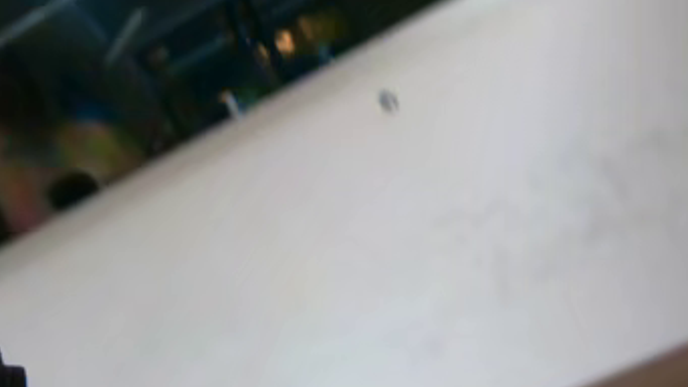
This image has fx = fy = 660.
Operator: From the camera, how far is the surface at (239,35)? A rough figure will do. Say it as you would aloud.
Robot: Seven hundred thirty-three millimetres.
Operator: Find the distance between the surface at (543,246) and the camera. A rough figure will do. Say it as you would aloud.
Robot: Six hundred thirty-two millimetres.
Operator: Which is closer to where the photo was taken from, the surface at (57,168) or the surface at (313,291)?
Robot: The surface at (313,291).
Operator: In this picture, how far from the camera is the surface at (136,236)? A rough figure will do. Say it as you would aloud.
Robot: Six hundred eighty-five millimetres.
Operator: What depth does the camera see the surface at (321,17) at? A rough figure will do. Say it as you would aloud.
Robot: Seven hundred nine millimetres.
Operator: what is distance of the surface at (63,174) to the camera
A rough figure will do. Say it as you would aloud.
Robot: Seven hundred sixty-five millimetres.
